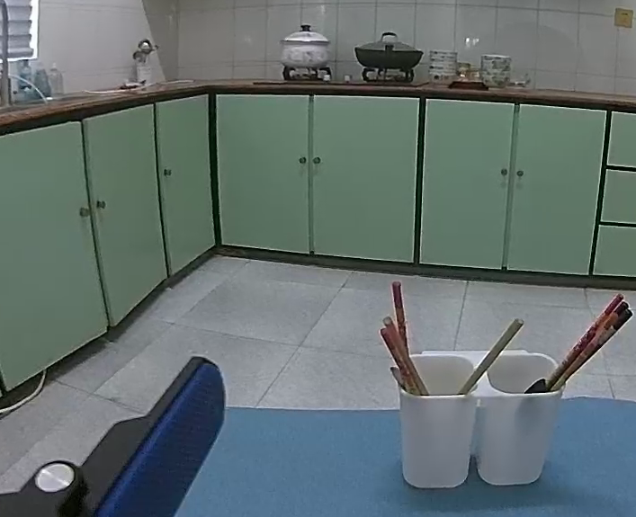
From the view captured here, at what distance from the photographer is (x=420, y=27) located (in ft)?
7.763

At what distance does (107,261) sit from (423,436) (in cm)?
147.6

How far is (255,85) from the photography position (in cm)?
221.9

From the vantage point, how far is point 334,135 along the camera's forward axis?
216.3cm

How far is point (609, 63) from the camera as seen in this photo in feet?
6.986

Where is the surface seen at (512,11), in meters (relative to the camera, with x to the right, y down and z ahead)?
(0.846, -1.119, 2.200)

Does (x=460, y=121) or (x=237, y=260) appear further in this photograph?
(x=237, y=260)

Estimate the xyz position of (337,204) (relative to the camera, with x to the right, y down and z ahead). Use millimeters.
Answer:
(80, -220, 2259)

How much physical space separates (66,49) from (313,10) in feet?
3.943

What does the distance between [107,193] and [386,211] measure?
3.581ft

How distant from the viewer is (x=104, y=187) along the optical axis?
167.1 centimetres

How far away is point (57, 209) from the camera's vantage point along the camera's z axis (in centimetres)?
147.8

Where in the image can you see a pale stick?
(493, 355)

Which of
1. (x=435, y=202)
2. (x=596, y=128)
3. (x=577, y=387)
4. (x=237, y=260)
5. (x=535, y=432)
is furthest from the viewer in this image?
(x=237, y=260)

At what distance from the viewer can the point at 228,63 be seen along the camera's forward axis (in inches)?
107.50

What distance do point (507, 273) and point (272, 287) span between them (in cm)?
94.6

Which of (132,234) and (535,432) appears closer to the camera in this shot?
(535,432)

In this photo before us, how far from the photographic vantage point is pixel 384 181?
2.158m
